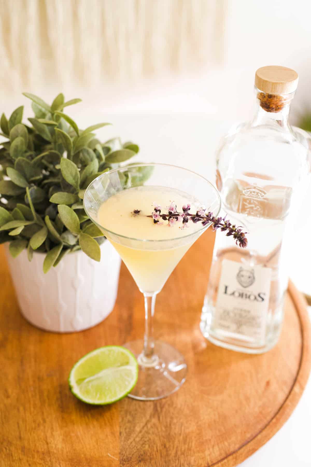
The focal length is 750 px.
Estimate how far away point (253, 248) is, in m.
0.658
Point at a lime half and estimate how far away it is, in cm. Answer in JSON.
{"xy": [104, 375], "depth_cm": 62.9}
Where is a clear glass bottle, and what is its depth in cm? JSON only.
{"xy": [263, 214], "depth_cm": 62.6}
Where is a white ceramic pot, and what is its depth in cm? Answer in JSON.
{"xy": [66, 289], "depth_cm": 65.6}
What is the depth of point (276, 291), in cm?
67.5
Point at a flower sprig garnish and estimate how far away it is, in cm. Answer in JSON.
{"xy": [196, 219], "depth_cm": 55.1}
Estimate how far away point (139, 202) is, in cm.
59.5
